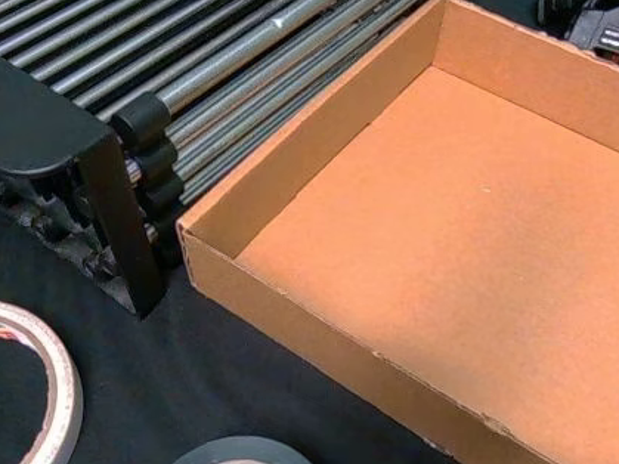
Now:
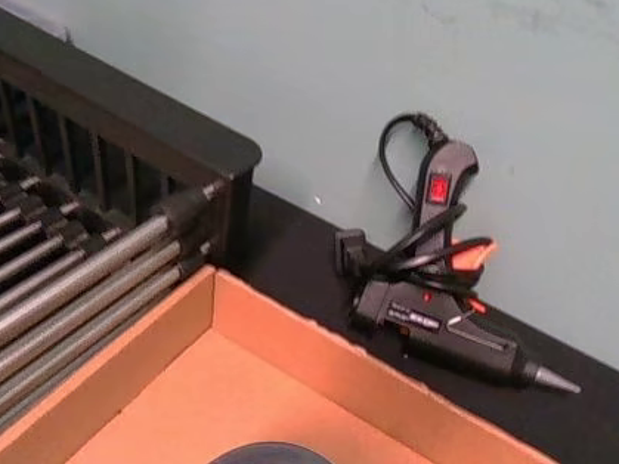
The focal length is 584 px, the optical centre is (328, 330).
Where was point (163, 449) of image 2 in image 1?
[410, 151]
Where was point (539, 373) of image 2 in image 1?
out of view
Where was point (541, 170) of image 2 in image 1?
out of view
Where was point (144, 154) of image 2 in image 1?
out of view
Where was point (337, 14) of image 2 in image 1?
out of view
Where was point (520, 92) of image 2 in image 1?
out of view
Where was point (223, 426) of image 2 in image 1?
[457, 136]
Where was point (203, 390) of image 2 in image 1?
[434, 111]
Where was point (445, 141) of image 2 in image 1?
out of view
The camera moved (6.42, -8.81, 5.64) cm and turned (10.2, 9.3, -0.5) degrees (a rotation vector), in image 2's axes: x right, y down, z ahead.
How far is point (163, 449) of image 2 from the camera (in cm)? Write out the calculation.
Same point in image 1: (410, 151)
Lens distortion: small
With the camera's turn undone = (410, 151) rotated by (-10.2, -9.3, 0.5) degrees = (314, 262)
Parallax in y = 262 − 449 = -187 px
Pixels from centre = 262 − 330 = -68 px
Depth = (focal length × move down − pixels from centre × move ahead) / parallax = (584 × (-8.81) − (-68) × 5.64) / (-187) = (-5145.04 − (-383.52)) / (-187) = -4761.52 / (-187) = 25.5 cm
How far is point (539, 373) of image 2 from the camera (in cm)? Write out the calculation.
Same point in image 1: out of view, so can't triangulate
Estimated depth ≈ 30.2 cm
